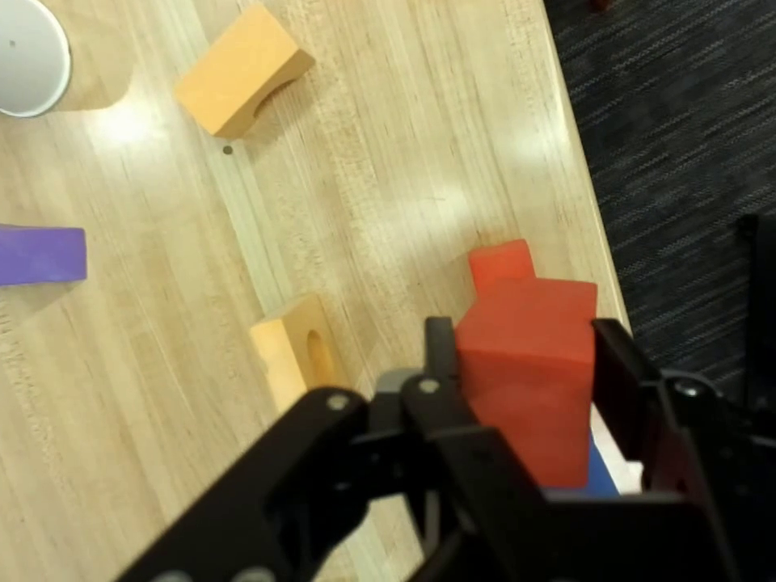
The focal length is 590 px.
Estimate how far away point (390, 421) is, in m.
0.120
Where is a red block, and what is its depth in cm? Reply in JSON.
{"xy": [525, 342], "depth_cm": 15.6}
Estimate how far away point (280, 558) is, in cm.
8.1
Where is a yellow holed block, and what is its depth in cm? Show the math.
Pixel: (256, 59)
Endpoints: (196, 120), (285, 30)
Apparent size = sqrt((285 - 196)^2 + (120 - 30)^2) = 127 px
True size ≈ 7.6 cm
Distance from the camera = focal length * true size / apparent size = 590 * 7.6 / 127 = 35.3 cm
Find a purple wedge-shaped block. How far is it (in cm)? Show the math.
Pixel: (5, 253)
Endpoints: (17, 226), (17, 284)
Apparent size = 284 - 226 = 58 px
True size ≈ 3.8 cm
Distance from the camera = focal length * true size / apparent size = 590 * 3.8 / 58 = 38.7 cm
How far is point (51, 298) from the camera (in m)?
0.436
